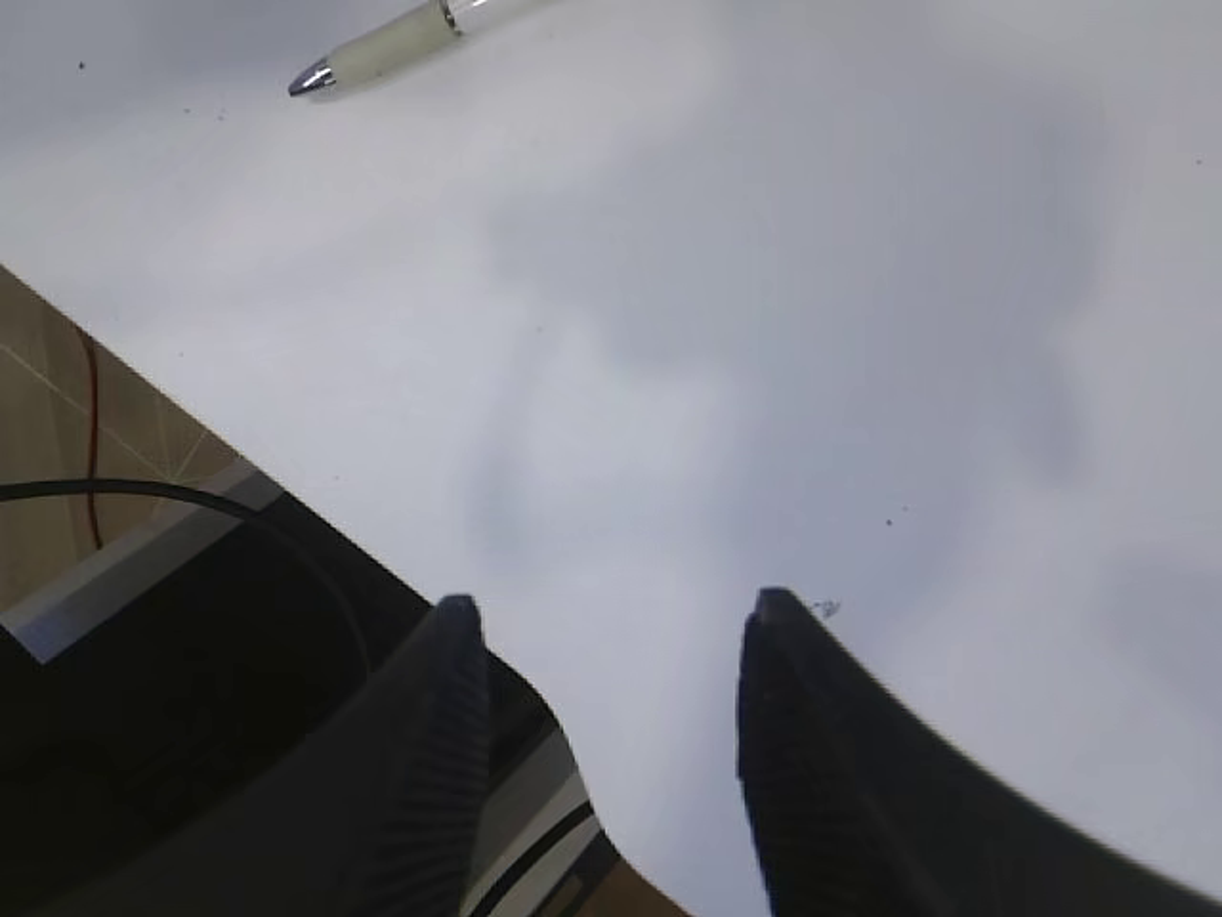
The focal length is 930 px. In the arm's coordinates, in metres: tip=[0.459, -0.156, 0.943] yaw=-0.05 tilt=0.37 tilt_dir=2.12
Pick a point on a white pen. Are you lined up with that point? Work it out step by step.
White pen: at (367, 52)
Spot straight below the gripper: (709, 446)
Error right in the picture ≈ -0.104 m
Error up in the picture ≈ 0.115 m
Picture right, in the arm's axes = (cos(yaw), sin(yaw)) = (cos(-0.05), sin(-0.05)) = (0.999, -0.050)
Picture up, in the arm's axes = (-sin(yaw), cos(yaw)) = (0.050, 0.999)
Move = error right * picture right + error up * picture up = -0.104 * (0.999, -0.050) + 0.115 * (0.050, 0.999) = (-0.098, 0.120) m
Goal = tip + move = (0.459, -0.156) + (-0.098, 0.120) = (0.361, -0.036) m
Distance to move = sqrt((-0.098)^2 + 0.120^2) = 0.155 m
Lined up (within 0.02 m)? 0.155 >= 0.02, so no
